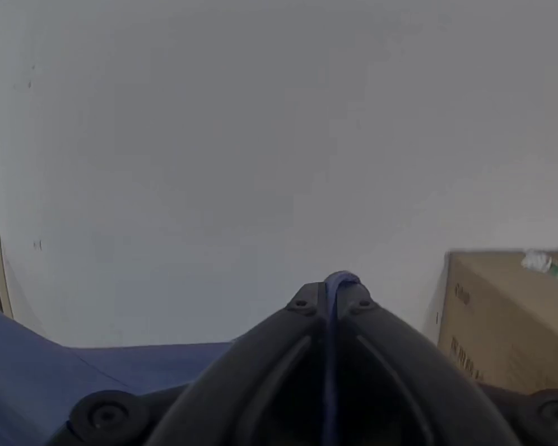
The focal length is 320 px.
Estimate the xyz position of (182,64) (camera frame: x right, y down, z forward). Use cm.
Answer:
(-26.5, -39.7, 74.1)

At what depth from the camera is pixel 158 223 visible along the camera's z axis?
0.818m

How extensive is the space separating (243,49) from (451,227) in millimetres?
680

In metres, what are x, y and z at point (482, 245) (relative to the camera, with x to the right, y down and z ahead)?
(0.498, 0.078, 0.688)

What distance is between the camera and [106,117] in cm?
80.2

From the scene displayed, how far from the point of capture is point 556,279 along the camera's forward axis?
0.455 meters

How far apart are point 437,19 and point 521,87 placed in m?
0.286

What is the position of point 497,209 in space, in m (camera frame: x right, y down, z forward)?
(0.535, -0.011, 0.665)

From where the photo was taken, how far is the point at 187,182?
786mm

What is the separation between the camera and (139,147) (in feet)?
2.610

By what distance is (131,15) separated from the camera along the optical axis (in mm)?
746

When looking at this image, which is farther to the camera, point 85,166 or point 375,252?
point 85,166

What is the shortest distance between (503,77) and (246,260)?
801 millimetres

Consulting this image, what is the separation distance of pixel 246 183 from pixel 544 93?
0.819 metres

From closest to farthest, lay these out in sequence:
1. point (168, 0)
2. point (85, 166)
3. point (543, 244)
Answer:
point (543, 244), point (168, 0), point (85, 166)

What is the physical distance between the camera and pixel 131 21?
0.749 metres

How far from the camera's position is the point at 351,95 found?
681 mm

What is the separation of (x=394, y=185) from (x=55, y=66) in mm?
1113

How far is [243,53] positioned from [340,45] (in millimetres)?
245

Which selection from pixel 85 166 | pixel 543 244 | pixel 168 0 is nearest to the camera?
pixel 543 244

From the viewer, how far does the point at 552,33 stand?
534 mm

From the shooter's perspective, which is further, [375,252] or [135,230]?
[135,230]

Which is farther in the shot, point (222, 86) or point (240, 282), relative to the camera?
point (240, 282)
